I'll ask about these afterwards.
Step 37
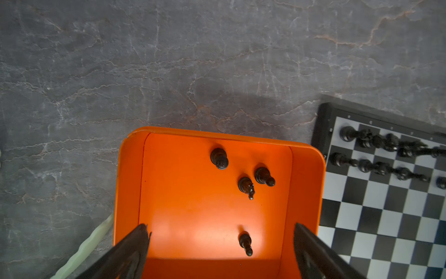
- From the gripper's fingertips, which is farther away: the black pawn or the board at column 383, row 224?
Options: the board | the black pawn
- the board
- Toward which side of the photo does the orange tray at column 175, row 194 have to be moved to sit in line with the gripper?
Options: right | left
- right
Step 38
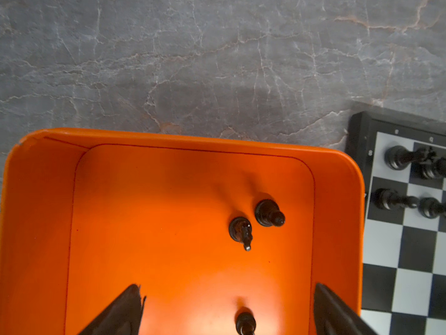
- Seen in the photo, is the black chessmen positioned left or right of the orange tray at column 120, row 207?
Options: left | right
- right
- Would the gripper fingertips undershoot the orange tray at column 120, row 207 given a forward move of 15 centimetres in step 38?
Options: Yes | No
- No
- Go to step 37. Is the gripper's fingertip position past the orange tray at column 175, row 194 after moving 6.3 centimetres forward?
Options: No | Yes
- No
